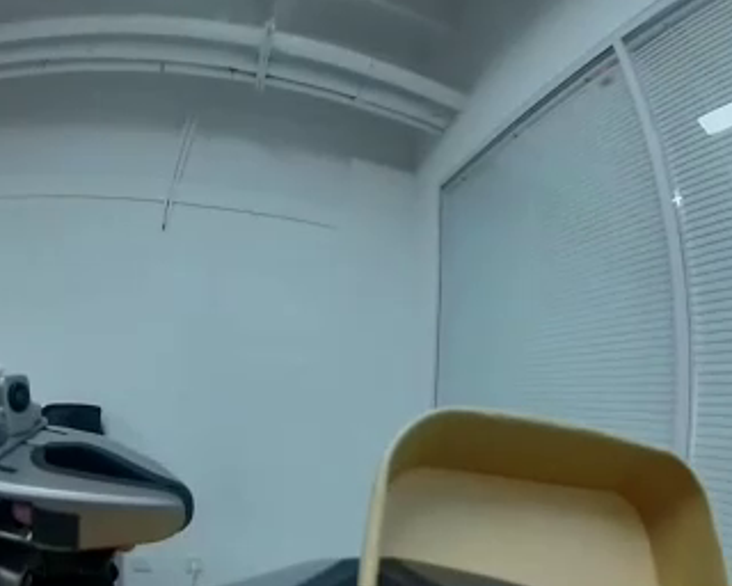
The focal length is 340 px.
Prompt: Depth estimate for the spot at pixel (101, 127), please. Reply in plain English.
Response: The spot at pixel (101, 127) has a depth from the camera of 1.58 m.

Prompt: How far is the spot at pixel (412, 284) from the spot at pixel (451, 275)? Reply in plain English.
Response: Taking depth into account, the spot at pixel (412, 284) and the spot at pixel (451, 275) are 0.34 m apart.

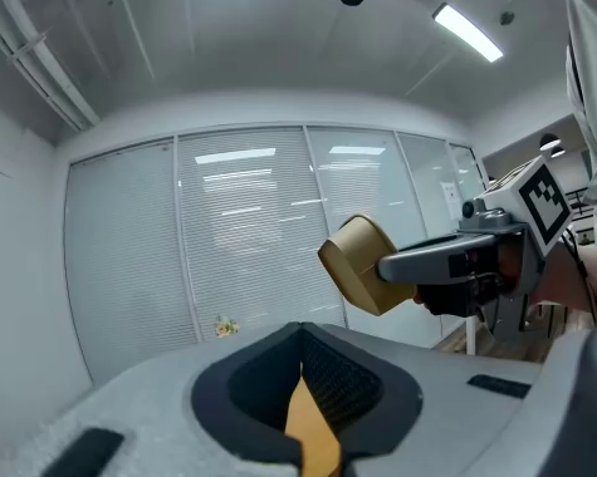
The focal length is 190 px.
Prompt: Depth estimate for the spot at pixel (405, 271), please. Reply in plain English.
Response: The spot at pixel (405, 271) has a depth from the camera of 0.15 m.

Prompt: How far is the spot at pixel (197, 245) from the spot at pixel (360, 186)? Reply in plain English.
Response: Taking depth into account, the spot at pixel (197, 245) and the spot at pixel (360, 186) are 1.37 m apart.

